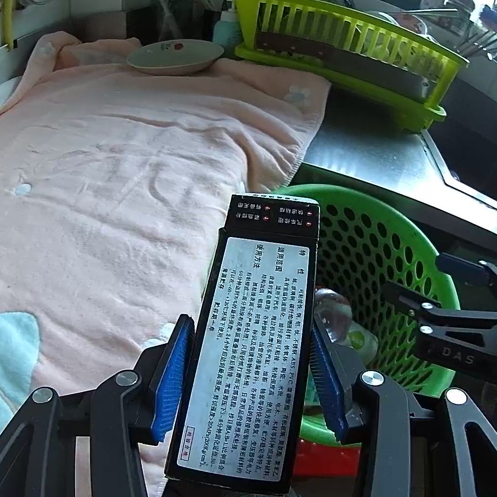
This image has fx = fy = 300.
* **the black box real width:** 4.1 cm.
* **the black box distance from lens:** 9.9 cm.
